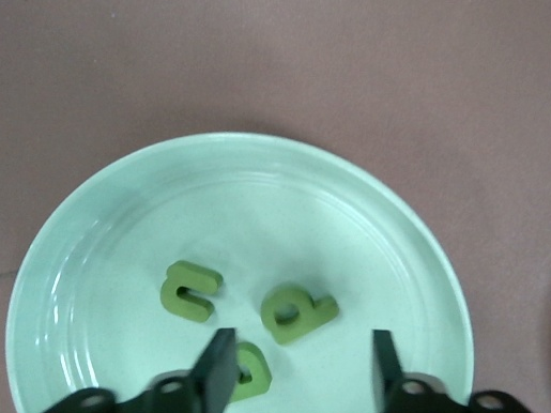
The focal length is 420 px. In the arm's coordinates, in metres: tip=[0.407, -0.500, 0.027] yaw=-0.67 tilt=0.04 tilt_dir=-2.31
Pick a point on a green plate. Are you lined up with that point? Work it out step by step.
Green plate: pixel (111, 238)
Going straight down, the gripper lands at: (307, 333)
Offset right in the picture ≈ -0.086 m
Offset up in the picture ≈ 0.048 m
Picture right, in the arm's axes = (cos(yaw), sin(yaw)) = (cos(-0.67), sin(-0.67)) = (0.784, -0.621)
Picture up, in the arm's axes = (-sin(yaw), cos(yaw)) = (0.621, 0.784)
Move = offset right × picture right + offset up × picture up = -0.086 × (0.784, -0.621) + 0.048 × (0.621, 0.784) = (-0.038, 0.091) m
Goal = tip + move = (0.407, -0.500) + (-0.038, 0.091) = (0.369, -0.409) m
Distance to move = √((-0.038)² + 0.091²) = 0.099 m
Lined up (within 0.02 m)? 0.099 ≥ 0.02, so no
